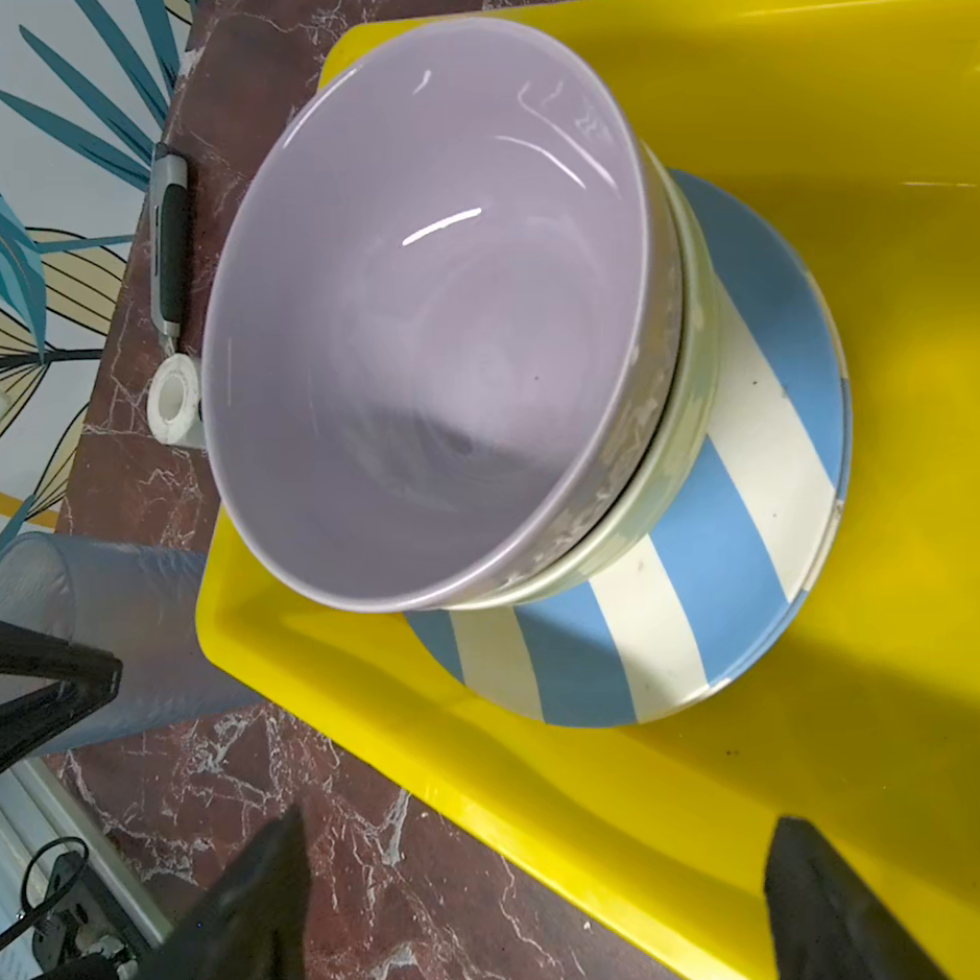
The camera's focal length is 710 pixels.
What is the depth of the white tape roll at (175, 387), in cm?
43.1
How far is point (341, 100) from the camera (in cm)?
21.8
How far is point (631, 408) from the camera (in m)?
0.164
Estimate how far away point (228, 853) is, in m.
0.407
